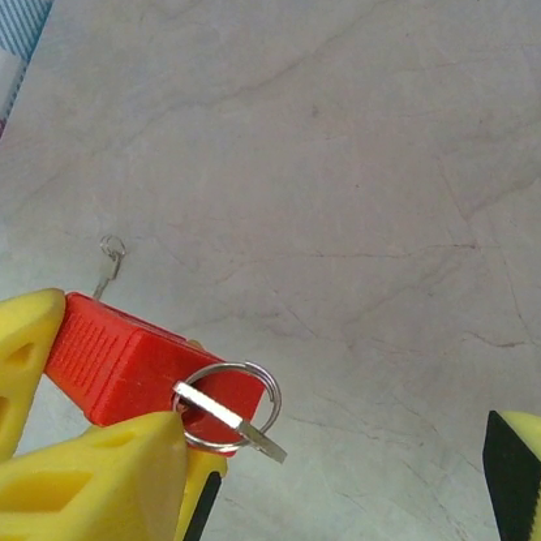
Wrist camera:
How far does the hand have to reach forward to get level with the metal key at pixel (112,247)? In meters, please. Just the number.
0.330
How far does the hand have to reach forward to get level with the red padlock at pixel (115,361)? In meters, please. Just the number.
0.015
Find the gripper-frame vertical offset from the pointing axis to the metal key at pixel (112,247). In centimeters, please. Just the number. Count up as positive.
-12.5
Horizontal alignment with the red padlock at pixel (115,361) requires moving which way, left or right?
left
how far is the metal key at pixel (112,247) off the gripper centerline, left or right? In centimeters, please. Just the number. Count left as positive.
19.1
